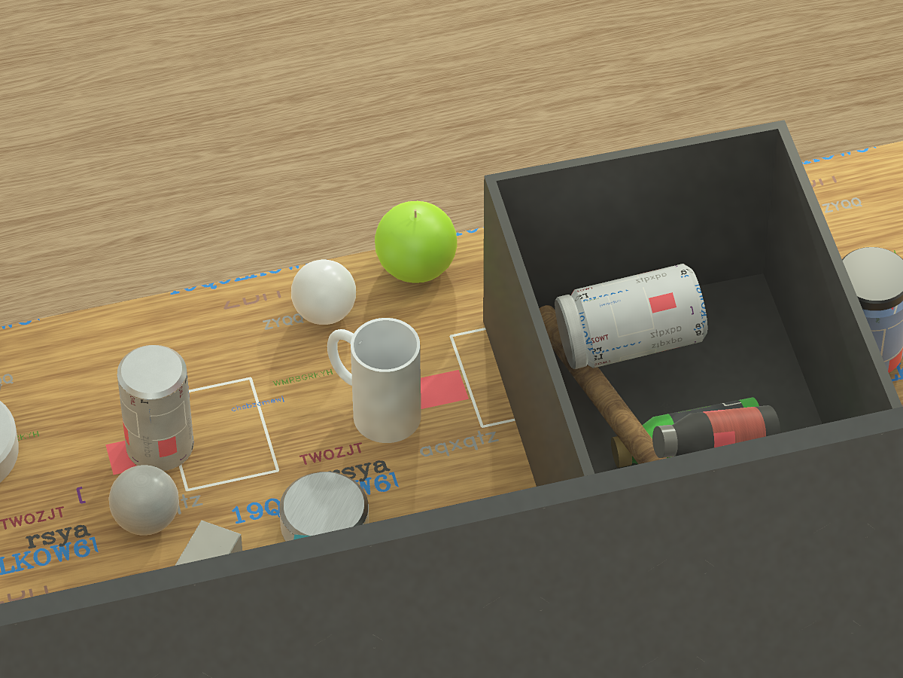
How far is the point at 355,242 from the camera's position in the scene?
4.495 m

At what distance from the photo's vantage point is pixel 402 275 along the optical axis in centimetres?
355.4

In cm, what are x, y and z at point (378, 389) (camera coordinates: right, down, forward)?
(-7.0, 4.8, 339.7)

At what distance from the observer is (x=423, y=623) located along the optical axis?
2.788 m

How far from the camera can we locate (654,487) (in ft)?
8.958

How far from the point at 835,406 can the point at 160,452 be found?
65.1 centimetres

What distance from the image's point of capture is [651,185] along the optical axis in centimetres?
344.4

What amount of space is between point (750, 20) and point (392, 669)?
2.082m

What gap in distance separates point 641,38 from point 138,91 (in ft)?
2.204

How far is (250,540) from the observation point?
3389 mm

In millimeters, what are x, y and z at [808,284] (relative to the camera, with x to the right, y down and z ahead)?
(345, -53, 3422)

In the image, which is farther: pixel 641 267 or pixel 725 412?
pixel 641 267

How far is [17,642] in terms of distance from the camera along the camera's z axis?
2.664 m

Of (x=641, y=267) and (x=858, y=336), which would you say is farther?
(x=641, y=267)

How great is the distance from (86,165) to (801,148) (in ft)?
3.037

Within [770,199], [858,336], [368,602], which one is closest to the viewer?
[368,602]

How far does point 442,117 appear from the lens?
463.0 centimetres
